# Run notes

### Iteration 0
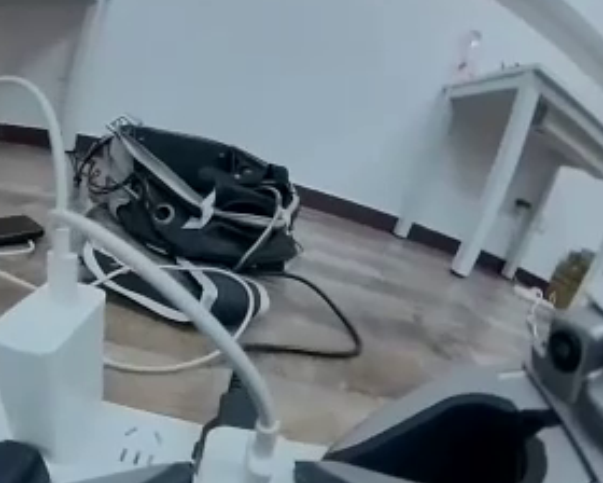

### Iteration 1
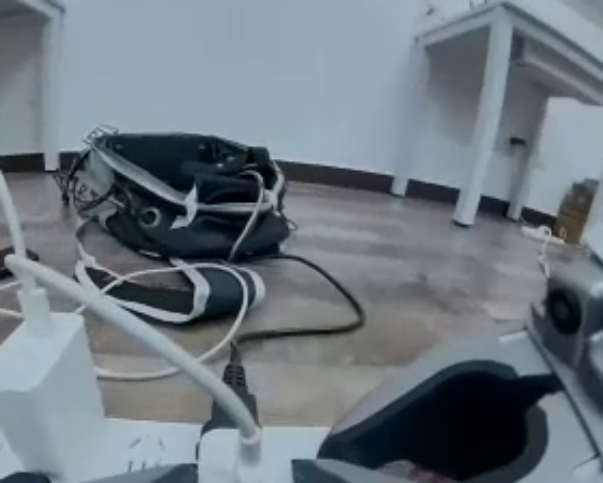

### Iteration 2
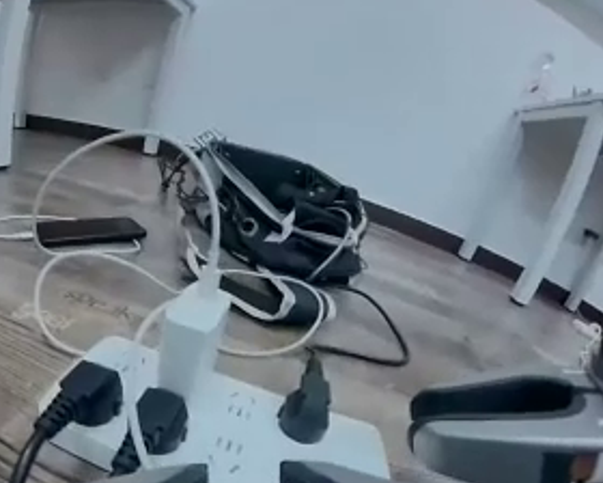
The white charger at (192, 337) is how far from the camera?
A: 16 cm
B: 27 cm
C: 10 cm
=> A
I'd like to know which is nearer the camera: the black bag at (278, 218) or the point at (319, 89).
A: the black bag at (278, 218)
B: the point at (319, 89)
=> A
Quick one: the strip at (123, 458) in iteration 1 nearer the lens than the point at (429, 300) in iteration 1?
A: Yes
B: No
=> A
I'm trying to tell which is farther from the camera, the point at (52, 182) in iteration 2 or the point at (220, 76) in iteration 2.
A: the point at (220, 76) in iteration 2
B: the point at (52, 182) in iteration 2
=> A
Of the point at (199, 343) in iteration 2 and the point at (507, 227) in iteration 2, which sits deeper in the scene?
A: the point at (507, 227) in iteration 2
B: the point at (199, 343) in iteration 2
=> A
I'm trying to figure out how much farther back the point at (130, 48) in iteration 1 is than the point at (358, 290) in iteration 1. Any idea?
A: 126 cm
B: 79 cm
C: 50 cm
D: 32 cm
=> B
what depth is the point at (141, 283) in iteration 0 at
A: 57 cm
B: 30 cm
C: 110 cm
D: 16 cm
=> B
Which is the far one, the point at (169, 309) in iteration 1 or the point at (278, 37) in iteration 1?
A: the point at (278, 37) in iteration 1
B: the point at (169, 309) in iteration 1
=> A
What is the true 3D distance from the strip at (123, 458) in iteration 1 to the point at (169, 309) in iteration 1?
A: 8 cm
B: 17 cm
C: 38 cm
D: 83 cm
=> B
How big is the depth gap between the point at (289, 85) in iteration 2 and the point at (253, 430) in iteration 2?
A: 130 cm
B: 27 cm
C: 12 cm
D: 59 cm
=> A
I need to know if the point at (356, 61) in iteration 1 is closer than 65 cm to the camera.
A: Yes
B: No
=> B
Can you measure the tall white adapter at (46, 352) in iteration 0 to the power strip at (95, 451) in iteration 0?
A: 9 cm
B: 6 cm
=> B
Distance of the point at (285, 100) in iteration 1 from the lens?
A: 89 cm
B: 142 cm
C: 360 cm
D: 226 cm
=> B
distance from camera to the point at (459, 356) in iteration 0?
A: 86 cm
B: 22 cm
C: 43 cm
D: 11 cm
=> C
